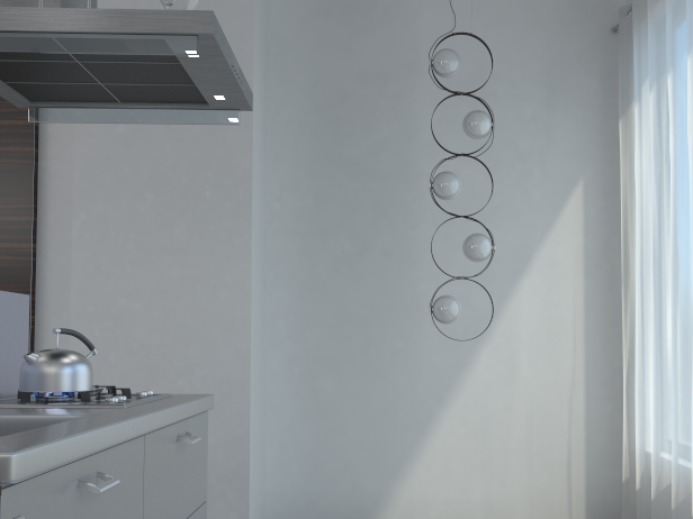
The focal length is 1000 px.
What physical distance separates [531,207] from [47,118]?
311 centimetres

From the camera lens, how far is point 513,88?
6.16m

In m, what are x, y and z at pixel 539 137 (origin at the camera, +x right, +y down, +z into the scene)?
(1.19, -0.76, 6.13)

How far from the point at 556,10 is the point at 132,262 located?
9.92 feet

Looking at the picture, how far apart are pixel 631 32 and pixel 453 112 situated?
1.16 m

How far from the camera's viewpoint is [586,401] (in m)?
5.98

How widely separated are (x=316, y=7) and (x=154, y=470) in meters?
3.91

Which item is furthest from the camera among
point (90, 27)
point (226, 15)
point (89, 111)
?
point (226, 15)

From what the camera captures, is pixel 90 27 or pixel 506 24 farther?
pixel 506 24

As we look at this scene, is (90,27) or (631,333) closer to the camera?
(90,27)

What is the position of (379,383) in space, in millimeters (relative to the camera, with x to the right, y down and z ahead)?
(202, 753, 6024)

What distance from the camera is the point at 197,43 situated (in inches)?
120

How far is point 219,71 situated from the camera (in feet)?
11.3

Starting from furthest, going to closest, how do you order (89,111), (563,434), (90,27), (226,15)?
(563,434) > (226,15) > (89,111) > (90,27)

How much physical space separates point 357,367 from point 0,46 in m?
3.41

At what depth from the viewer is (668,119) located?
16.6ft

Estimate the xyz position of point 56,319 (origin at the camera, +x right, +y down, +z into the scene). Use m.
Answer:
(-1.48, 0.31, 5.24)

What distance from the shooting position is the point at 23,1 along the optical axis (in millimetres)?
3354

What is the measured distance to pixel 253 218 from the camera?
533 cm

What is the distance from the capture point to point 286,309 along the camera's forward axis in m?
6.08

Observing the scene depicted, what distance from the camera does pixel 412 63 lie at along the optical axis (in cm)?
619

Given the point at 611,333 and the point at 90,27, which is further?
the point at 611,333

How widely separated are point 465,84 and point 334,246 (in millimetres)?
1286
